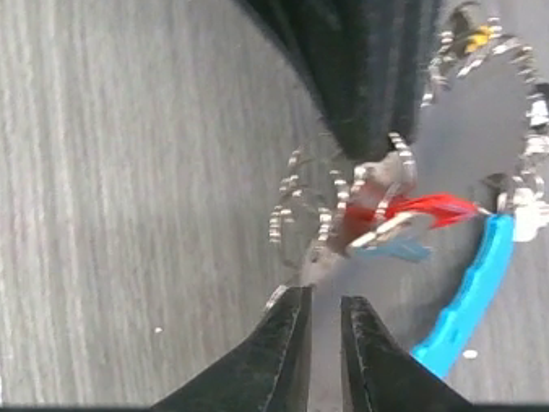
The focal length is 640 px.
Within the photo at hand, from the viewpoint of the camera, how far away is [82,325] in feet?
0.796

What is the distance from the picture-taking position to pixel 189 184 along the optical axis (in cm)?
25.6

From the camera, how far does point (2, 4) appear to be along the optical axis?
24.9 centimetres

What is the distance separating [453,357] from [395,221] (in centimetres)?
12.8

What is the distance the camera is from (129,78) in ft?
0.839

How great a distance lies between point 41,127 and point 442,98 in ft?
0.485

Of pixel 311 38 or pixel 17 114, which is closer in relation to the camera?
pixel 311 38

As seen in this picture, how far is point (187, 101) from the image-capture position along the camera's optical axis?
0.259 meters

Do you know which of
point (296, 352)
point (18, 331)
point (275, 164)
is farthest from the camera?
point (275, 164)

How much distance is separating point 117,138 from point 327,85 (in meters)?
0.124

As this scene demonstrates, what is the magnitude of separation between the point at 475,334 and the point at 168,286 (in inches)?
5.31

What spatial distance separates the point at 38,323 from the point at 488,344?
0.611 ft

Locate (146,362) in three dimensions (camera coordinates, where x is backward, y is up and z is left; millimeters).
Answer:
(-246, -60, 48)

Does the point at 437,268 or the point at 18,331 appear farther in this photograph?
the point at 437,268

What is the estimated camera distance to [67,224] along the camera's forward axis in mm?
245

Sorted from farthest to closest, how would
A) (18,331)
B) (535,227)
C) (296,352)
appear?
(535,227)
(18,331)
(296,352)

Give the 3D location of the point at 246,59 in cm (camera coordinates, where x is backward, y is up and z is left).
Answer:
(-26.6, 6.0, 1.1)

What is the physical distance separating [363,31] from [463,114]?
0.106m

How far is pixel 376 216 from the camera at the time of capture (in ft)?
0.538

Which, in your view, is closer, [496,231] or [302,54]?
[302,54]

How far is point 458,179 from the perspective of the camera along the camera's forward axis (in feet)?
0.766

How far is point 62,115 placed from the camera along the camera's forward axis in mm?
249

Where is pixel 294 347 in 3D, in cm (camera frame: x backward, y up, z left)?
(-11.6, -2.6, -0.4)
